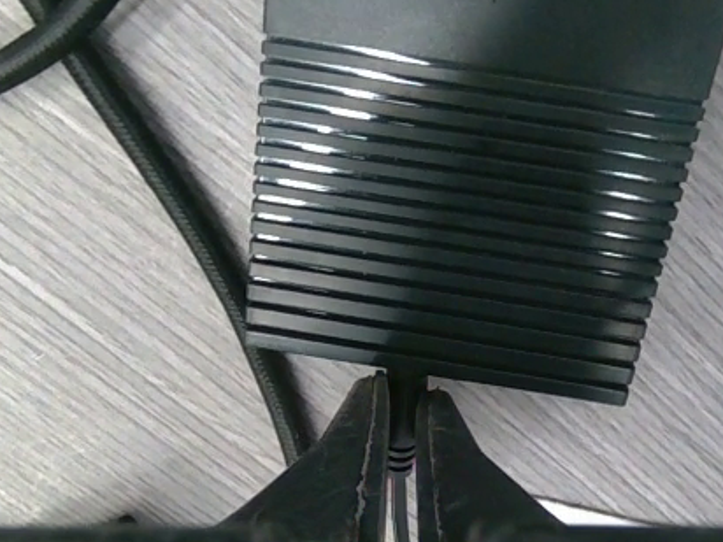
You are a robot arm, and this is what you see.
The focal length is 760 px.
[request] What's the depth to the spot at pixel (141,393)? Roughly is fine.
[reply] around 17cm
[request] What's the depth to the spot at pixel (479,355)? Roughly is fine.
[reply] around 13cm
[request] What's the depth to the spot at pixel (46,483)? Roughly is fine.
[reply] around 18cm
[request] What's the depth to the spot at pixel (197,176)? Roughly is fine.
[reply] around 15cm
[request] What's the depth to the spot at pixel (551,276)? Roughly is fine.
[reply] around 12cm
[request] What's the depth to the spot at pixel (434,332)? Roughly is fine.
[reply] around 13cm
